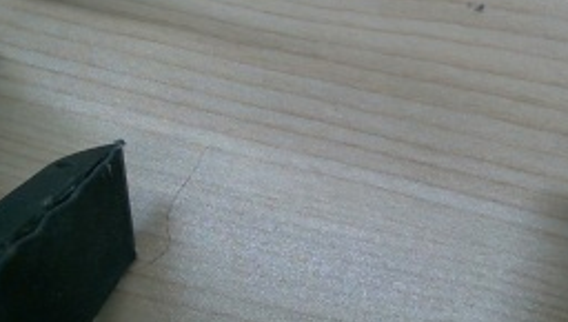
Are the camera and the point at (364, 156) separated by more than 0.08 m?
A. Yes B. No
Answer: A. Yes
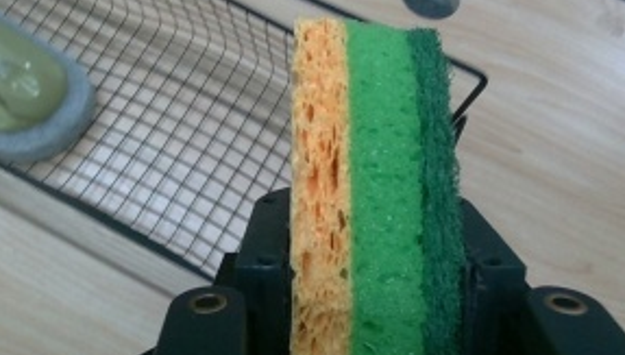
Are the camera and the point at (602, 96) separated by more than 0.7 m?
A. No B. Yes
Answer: A. No
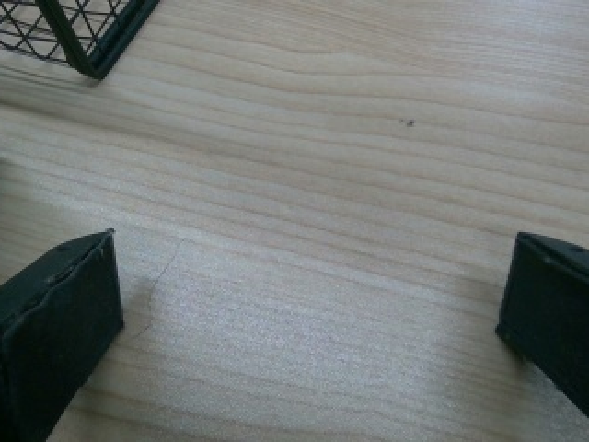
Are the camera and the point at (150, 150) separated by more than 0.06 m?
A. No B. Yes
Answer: B. Yes
